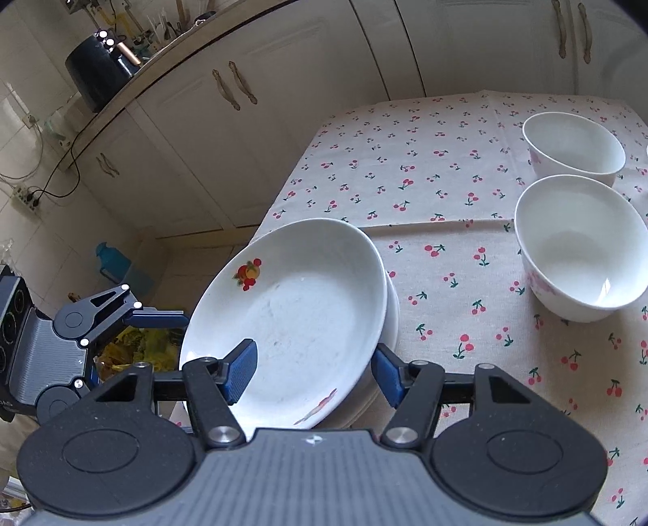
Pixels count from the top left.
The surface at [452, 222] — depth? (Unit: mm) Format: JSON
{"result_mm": 241}
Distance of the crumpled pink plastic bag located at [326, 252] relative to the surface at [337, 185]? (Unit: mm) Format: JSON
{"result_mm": null}
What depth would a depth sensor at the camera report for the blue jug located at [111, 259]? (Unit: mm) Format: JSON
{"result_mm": 1291}
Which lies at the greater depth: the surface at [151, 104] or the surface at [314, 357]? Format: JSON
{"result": "surface at [151, 104]"}
